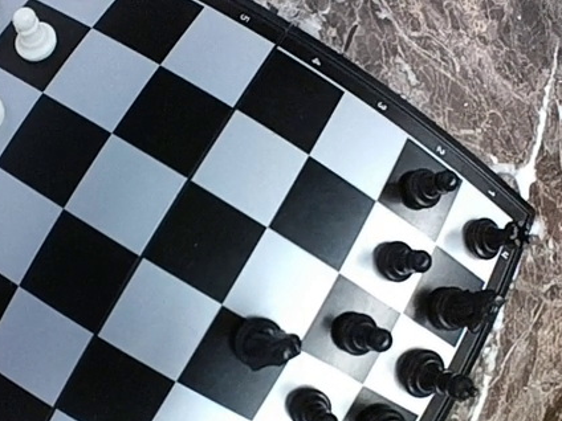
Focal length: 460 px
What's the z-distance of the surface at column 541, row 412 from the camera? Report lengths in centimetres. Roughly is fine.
21 cm
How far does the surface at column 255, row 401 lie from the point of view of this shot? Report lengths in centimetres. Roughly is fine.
15 cm
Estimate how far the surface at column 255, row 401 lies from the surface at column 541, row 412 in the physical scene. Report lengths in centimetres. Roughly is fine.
17 cm
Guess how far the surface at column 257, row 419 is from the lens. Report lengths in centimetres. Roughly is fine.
15 cm
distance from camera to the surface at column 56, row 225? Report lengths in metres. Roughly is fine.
0.14 m
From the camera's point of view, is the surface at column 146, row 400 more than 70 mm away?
yes
